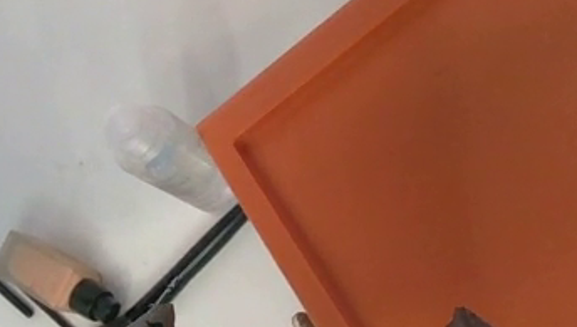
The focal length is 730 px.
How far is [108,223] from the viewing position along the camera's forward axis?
507 mm

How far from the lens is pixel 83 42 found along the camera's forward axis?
570 millimetres

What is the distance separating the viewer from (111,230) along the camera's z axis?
50.5cm

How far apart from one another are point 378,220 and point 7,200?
42.3 cm

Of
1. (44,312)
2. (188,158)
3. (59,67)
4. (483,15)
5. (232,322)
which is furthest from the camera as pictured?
(59,67)

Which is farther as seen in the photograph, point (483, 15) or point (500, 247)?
point (483, 15)

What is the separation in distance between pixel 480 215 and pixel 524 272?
19 mm

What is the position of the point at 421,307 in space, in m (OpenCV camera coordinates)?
(0.035, 0.038, 0.187)

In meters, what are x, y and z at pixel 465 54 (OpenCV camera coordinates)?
(0.050, -0.030, 0.206)

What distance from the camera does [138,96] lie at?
0.532 m

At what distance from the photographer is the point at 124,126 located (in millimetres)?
384

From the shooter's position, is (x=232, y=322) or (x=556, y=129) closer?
(x=556, y=129)

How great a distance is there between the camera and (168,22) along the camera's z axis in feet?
1.781

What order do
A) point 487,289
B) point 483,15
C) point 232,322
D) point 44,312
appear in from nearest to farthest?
point 487,289 < point 483,15 < point 232,322 < point 44,312

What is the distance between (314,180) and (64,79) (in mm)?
403

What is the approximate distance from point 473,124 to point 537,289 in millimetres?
48

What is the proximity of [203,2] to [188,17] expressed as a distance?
0.015 metres

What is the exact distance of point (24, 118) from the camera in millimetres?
571

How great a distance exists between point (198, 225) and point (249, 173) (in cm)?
26.8

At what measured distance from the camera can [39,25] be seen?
23.44 inches

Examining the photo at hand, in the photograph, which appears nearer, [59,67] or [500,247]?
[500,247]

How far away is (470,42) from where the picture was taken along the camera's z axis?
206 millimetres

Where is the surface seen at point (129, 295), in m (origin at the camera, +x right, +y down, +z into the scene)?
(-0.106, 0.089, 0.482)
